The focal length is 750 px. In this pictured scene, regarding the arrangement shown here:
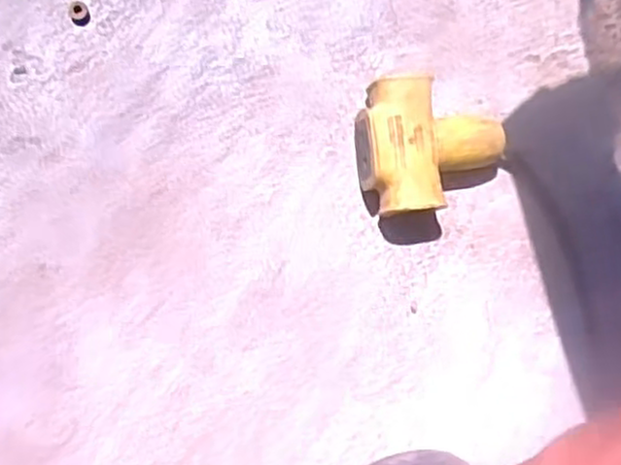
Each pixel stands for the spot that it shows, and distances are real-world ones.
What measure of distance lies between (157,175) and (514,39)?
0.838 feet

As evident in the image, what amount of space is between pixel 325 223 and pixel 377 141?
0.217ft

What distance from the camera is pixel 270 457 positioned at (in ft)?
1.558

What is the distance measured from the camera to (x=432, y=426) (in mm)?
489

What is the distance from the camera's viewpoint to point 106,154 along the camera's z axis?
1.549 feet

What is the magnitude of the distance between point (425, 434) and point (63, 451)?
0.753 ft

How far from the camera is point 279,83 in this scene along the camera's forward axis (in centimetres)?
48.9

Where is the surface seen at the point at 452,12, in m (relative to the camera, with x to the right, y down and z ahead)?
(0.094, -0.147, 0.506)

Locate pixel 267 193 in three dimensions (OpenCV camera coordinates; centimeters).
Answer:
(-2.8, -2.5, 48.3)

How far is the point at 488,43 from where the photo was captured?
510 millimetres

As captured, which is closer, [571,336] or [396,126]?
[396,126]

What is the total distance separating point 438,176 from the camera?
463 millimetres

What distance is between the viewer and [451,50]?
50.5cm

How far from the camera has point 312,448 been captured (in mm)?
479

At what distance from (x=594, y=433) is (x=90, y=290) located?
0.993 feet

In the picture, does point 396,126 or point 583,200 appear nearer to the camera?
point 396,126

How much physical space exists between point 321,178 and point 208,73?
0.100m

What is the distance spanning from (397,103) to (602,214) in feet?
0.538

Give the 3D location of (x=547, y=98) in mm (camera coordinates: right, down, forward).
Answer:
(158, -90, 512)

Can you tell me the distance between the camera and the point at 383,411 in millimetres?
485
